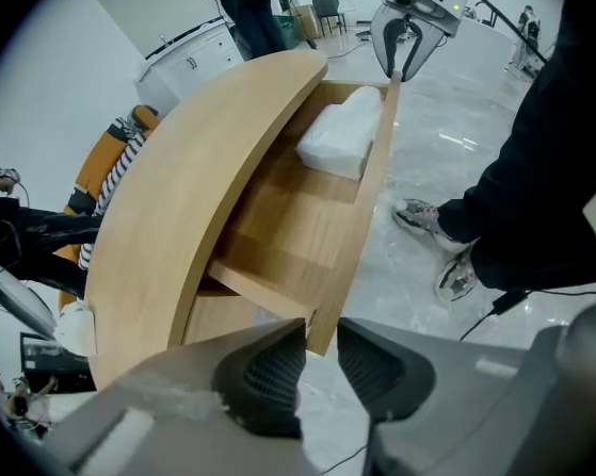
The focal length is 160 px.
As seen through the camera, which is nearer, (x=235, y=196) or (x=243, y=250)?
(x=235, y=196)

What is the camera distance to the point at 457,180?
46.5 cm

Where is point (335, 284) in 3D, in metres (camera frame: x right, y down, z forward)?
(0.025, 0.033, 0.107)

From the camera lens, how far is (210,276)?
0.165 m

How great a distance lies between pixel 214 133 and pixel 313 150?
0.129 meters

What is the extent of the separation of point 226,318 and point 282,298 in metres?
0.092

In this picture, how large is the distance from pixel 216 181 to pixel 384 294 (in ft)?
1.686

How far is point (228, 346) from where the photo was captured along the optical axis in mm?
57

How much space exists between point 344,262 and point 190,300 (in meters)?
0.132

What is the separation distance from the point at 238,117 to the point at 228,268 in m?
0.182

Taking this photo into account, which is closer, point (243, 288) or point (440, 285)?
point (243, 288)

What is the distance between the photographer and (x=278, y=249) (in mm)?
188

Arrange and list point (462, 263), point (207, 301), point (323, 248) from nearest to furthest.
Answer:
point (207, 301) < point (323, 248) < point (462, 263)

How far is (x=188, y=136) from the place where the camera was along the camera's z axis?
20.4cm

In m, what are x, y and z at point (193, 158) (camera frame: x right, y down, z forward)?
(-0.131, -0.097, 0.172)

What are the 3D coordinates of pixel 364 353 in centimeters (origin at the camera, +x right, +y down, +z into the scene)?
(3.1, 5.7, 6.5)

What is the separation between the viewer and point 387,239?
49.3cm

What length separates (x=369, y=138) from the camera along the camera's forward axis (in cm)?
16.1

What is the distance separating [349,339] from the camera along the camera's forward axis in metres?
0.082

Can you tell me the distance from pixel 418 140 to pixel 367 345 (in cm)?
90.5

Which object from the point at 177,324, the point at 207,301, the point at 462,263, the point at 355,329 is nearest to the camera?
the point at 355,329

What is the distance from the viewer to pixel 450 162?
1.627ft
